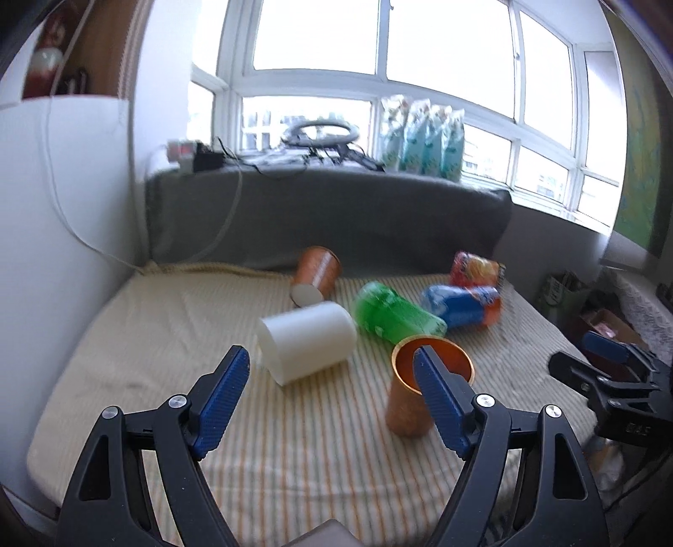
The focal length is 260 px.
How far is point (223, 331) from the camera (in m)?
0.330
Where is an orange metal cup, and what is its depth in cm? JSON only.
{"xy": [319, 268], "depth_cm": 38.6}
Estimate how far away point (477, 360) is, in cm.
30.1
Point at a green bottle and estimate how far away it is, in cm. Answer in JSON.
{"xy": [379, 310], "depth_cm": 31.7}
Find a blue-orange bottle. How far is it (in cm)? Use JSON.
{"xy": [461, 306], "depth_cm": 33.3}
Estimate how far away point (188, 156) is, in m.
0.410
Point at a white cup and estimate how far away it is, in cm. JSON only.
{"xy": [300, 342], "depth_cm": 24.5}
